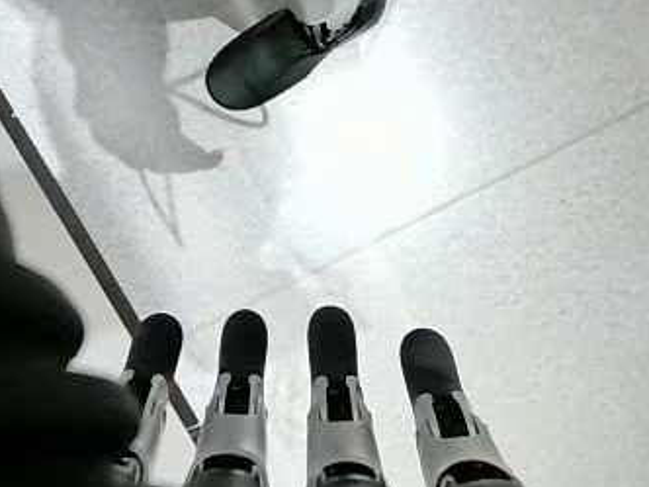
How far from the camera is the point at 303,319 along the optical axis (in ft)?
2.064

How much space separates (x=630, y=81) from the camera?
0.630m

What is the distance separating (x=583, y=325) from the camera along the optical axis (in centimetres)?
66.7

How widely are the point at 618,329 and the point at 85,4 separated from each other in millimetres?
623

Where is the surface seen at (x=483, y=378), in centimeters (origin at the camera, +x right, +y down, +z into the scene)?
(16.1, 13.7, 66.1)

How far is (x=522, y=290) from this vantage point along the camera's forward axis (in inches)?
25.74

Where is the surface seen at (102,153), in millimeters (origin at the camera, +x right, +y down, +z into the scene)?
(-220, -89, 582)

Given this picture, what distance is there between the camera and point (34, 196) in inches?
19.34

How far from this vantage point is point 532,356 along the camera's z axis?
0.665 meters

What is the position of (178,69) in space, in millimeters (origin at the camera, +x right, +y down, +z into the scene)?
(-143, -171, 578)

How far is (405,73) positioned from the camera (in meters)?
0.602

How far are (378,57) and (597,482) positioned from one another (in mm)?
491

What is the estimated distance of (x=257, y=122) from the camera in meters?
0.595

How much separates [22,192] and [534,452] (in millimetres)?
561

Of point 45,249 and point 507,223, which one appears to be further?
point 507,223

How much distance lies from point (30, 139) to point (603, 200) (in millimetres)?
570

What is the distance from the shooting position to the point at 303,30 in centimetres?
54.2

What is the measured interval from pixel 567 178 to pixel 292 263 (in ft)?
0.941

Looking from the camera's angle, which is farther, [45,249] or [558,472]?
[558,472]

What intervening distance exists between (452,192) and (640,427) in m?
0.314
